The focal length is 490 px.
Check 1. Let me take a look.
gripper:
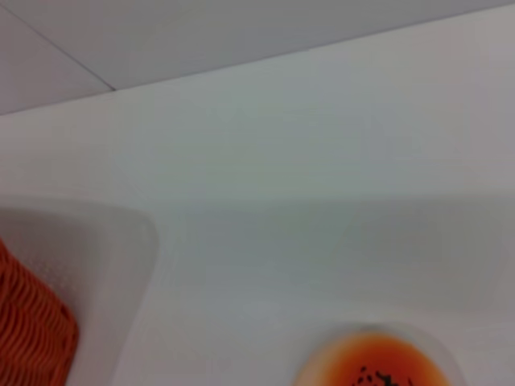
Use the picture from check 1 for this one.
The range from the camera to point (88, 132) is 23.2 in.
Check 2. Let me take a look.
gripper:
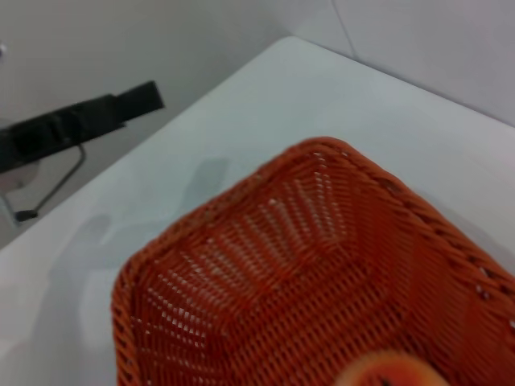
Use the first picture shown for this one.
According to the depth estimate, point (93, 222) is 20.7 in from the camera.
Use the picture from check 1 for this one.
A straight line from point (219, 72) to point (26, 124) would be 12.5 in long.
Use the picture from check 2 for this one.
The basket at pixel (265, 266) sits 20.1 in from the camera.
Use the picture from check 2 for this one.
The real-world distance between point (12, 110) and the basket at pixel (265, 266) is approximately 19.6 in.
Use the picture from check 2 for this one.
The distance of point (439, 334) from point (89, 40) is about 25.2 in.
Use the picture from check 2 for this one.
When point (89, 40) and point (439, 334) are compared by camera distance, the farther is point (89, 40).
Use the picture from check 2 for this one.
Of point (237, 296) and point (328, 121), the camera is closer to point (237, 296).
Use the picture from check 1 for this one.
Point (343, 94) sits 17.0 in from the camera.
